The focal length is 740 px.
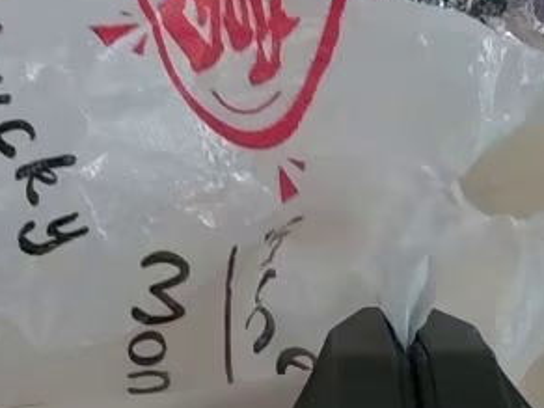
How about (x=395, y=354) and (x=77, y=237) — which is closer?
(x=395, y=354)

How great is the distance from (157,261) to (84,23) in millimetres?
43

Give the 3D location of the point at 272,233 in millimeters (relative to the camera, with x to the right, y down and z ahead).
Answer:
(0, 5, 123)

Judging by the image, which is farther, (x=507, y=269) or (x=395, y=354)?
(x=507, y=269)

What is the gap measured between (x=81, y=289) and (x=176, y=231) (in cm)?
1.8

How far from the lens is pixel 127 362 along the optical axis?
116mm

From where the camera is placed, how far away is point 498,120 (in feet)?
0.433

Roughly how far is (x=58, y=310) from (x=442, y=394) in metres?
0.069

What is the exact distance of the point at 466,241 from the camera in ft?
0.382

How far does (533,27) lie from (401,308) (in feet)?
1.681

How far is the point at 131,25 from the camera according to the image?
131 millimetres

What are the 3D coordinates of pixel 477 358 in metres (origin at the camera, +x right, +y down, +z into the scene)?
(0.023, 0.017, 0.079)

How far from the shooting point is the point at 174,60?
131 mm

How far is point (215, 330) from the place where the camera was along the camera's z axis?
0.115m

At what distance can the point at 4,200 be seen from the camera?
119mm

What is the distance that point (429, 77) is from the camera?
0.133 meters

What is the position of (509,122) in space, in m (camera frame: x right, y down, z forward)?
(0.043, -0.015, 0.133)

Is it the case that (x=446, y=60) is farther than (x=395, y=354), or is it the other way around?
(x=446, y=60)

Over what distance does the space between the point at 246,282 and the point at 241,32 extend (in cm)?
4.5

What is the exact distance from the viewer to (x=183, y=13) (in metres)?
0.132
